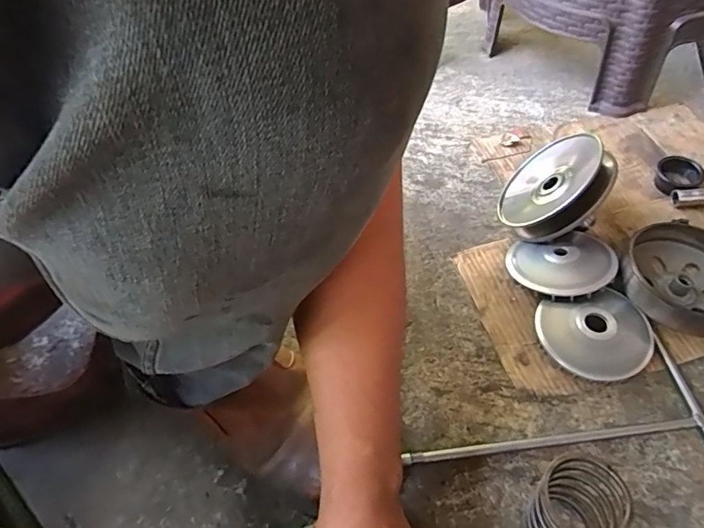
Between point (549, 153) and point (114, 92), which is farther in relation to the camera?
point (549, 153)

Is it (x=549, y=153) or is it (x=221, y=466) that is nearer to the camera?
(x=221, y=466)

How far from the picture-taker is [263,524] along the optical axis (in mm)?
427

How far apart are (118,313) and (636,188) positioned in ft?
2.162

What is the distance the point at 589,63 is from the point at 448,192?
15.10 inches

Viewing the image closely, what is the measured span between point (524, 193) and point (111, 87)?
0.555 meters

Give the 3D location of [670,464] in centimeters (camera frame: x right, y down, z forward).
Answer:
(28.0, 17.6, 41.3)

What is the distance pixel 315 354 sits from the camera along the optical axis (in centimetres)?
31.8

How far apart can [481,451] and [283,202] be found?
384 millimetres

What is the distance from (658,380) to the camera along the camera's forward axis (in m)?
0.459

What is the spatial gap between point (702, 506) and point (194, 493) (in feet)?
1.432

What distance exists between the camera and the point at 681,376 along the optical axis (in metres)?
0.456

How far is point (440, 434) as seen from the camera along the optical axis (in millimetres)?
455

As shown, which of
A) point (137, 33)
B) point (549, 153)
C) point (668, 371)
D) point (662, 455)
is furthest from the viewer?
point (549, 153)

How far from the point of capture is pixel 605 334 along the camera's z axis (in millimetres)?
468

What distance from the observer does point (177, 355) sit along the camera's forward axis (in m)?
0.302

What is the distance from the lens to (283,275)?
0.632 ft

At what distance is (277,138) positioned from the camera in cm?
10.9

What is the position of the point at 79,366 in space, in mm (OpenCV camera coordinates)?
(-296, 112, 552)

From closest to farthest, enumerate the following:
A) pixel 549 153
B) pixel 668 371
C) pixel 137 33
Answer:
pixel 137 33
pixel 668 371
pixel 549 153

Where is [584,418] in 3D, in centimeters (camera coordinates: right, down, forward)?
(21.9, 14.5, 44.7)

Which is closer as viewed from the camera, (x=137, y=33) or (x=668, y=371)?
(x=137, y=33)

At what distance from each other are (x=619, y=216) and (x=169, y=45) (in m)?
0.623
